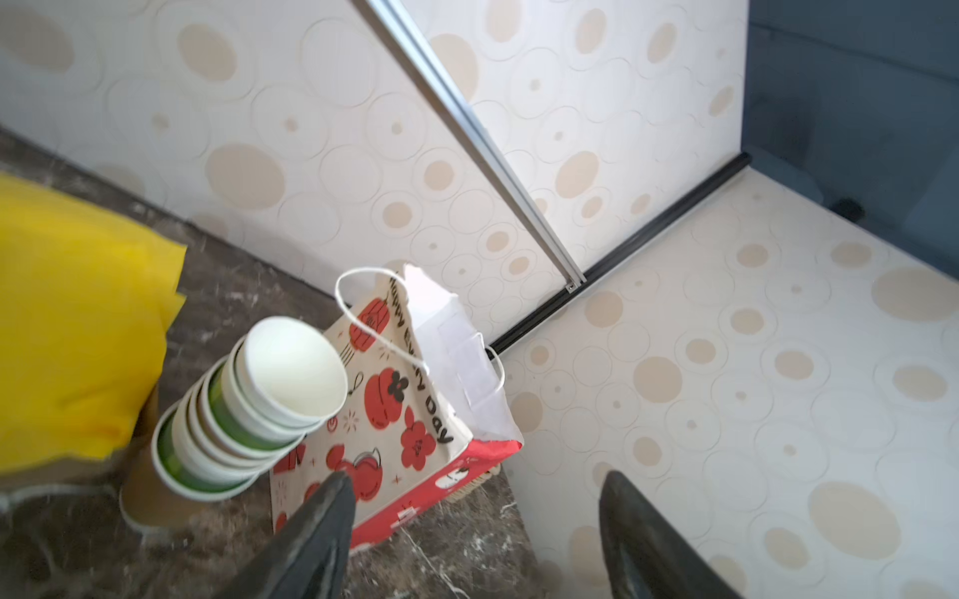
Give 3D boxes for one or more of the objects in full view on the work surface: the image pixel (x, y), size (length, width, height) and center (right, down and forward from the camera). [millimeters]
- stacked paper cup: [282, 381], [85, 82, 198], [-214, 110, 281] mm

